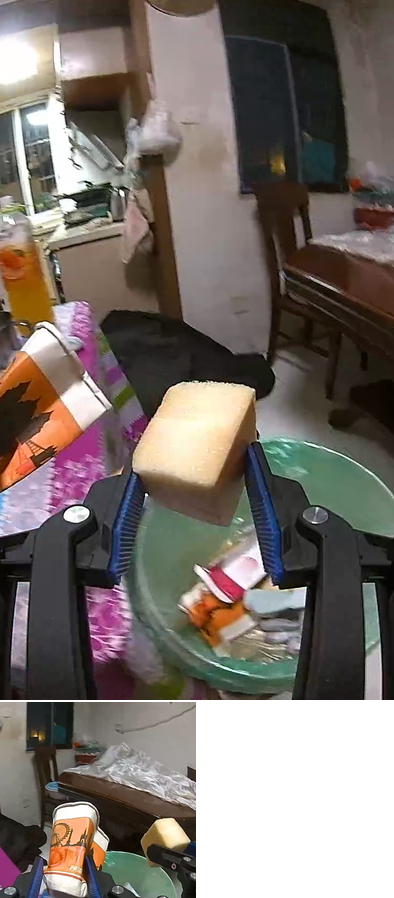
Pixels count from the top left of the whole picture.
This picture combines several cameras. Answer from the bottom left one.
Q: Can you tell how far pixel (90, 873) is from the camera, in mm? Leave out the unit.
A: 88
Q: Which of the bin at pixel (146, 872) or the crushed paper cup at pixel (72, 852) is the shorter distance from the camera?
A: crushed paper cup
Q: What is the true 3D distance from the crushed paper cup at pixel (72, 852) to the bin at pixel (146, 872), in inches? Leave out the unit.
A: 13.5
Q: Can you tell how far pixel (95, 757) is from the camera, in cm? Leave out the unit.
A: 188.0
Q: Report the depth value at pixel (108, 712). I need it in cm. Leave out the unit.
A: 185.9
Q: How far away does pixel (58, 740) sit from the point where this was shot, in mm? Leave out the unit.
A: 1889
